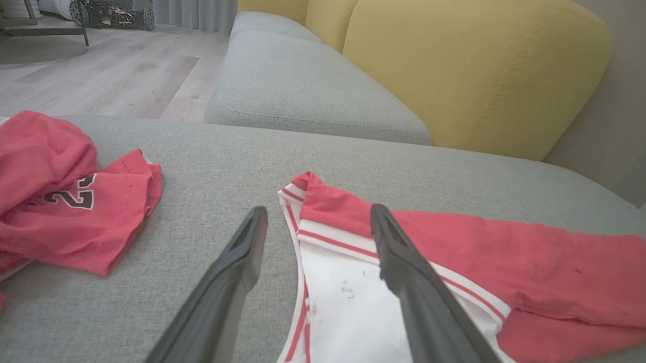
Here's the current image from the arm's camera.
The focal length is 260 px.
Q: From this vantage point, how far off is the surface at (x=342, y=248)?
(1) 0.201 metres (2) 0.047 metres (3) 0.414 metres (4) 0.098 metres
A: 1
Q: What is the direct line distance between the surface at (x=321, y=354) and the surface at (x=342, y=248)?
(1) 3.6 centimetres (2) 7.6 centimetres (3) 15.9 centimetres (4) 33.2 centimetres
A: 2
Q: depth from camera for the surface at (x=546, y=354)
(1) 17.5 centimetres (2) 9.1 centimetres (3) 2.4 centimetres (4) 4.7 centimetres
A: 1
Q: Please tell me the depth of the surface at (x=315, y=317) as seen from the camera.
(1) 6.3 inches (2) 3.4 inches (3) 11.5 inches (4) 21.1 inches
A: 1
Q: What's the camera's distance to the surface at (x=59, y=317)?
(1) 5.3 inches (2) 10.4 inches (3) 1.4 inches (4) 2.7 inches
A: 1
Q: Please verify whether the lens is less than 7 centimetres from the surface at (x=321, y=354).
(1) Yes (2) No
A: 2
